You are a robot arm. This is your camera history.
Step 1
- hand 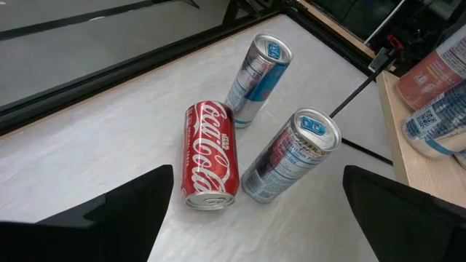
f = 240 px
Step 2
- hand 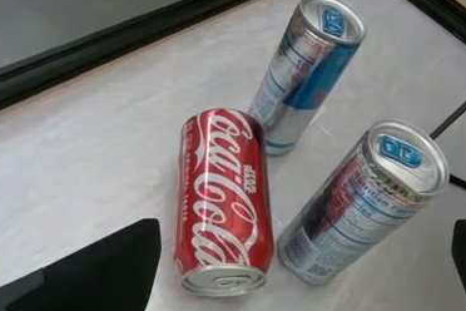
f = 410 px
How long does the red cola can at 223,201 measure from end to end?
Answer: I'd guess 0.127 meters.
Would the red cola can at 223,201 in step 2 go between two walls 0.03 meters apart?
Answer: no
